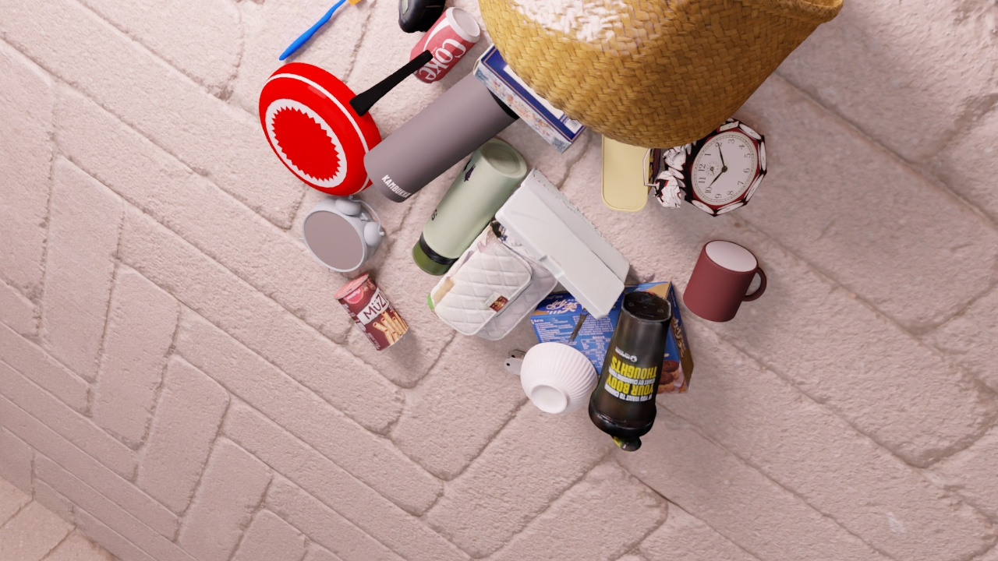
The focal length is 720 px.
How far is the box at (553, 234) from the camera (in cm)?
95.7
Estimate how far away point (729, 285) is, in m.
0.908
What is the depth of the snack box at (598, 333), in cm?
106.4
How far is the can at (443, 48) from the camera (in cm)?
92.2
